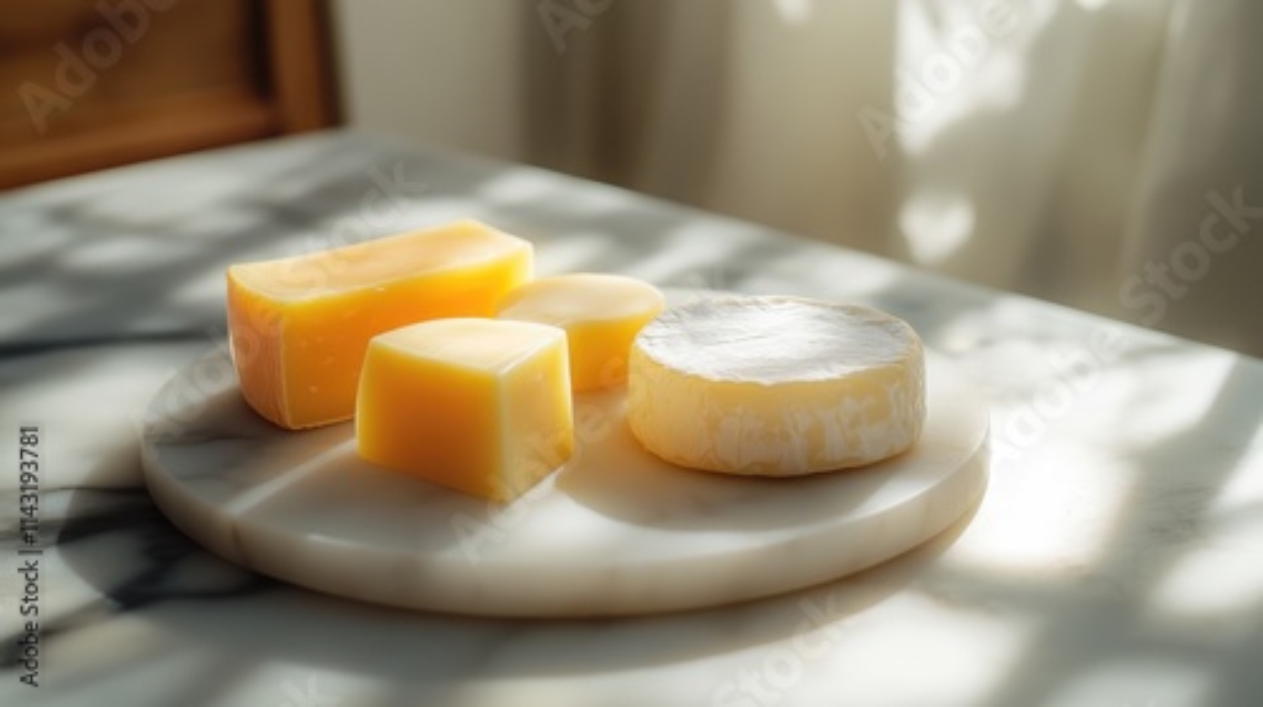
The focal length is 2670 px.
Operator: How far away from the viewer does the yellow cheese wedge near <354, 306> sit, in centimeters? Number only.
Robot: 99.1
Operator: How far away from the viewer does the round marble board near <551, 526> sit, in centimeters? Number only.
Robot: 90.6
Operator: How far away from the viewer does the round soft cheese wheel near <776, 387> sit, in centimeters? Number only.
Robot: 92.2
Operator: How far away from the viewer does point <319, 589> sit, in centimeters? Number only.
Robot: 90.5
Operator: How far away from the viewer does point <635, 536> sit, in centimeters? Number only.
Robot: 89.8
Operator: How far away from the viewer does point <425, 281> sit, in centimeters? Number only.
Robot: 101.5
